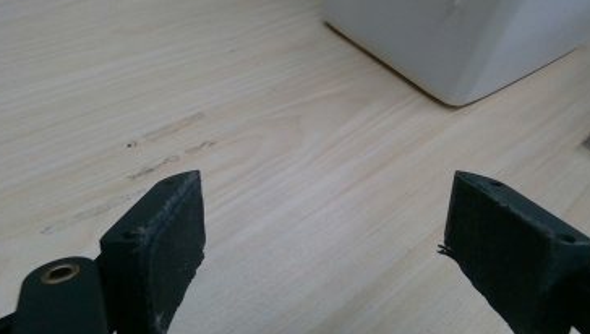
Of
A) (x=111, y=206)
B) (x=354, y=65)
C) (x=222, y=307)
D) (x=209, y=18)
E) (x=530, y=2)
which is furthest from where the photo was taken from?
(x=209, y=18)

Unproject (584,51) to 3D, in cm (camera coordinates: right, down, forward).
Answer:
(27.2, -10.9, 32.9)

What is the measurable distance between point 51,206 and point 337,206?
0.150 metres

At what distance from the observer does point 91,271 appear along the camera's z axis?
0.064 m

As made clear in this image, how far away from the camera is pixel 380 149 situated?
225 mm

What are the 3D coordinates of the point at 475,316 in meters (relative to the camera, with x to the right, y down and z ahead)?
(0.083, 0.069, 0.160)

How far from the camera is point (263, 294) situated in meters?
0.160

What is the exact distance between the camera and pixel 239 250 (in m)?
0.172

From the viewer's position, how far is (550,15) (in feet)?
0.774

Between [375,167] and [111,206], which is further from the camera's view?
[375,167]

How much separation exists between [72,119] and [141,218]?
189 millimetres

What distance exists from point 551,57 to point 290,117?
0.232m

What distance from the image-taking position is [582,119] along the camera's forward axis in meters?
0.261

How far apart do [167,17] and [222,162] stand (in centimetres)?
18.0

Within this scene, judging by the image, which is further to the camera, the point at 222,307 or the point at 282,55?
the point at 282,55

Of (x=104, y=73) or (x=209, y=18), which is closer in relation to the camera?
(x=104, y=73)

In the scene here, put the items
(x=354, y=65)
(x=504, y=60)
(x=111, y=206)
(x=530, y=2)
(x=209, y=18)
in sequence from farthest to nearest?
(x=209, y=18), (x=354, y=65), (x=504, y=60), (x=530, y=2), (x=111, y=206)

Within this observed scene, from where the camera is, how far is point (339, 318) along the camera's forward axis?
0.509ft

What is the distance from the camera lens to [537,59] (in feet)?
0.903

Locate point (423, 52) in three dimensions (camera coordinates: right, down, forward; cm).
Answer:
(9.2, -8.2, 25.1)

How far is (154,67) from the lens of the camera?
0.262 meters

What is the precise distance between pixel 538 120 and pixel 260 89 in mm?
205

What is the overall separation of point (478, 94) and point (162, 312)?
256 millimetres
